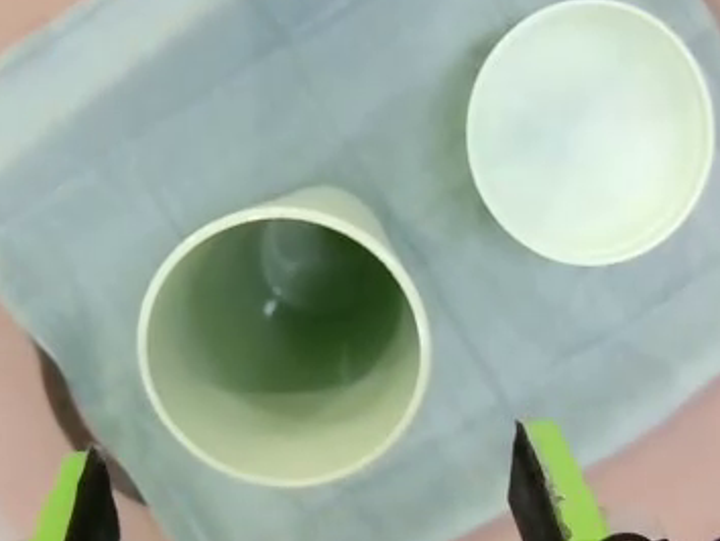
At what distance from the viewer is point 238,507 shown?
1.304ft

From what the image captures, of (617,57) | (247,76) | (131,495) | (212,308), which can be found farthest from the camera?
(131,495)

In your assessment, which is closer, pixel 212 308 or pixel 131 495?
pixel 212 308

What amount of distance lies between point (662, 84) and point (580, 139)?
0.05m

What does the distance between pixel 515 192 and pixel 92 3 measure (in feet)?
0.76

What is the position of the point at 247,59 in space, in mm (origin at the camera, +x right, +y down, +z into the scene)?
(-53, -101, 342)

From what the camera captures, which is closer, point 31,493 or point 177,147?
point 177,147

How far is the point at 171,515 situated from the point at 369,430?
19.6 cm

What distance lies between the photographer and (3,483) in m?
0.41

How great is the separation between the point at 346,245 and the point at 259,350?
79mm

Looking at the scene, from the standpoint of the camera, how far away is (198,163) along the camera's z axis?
1.177 feet

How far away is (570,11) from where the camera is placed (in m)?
0.29

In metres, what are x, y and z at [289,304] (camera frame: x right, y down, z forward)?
(-0.035, 0.017, 0.372)

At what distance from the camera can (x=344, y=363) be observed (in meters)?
0.32

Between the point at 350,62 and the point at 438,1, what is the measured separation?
52mm

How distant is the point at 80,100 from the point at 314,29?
119 mm

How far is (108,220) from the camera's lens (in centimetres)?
36.4

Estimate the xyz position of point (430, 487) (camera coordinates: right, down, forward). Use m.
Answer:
(0.040, 0.116, 0.388)

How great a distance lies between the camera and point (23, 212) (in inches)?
13.94

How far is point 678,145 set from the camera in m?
0.31

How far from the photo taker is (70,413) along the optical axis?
36.5 centimetres

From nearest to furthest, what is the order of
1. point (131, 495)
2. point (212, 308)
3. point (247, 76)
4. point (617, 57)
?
1. point (212, 308)
2. point (617, 57)
3. point (247, 76)
4. point (131, 495)

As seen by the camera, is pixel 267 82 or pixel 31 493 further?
pixel 31 493
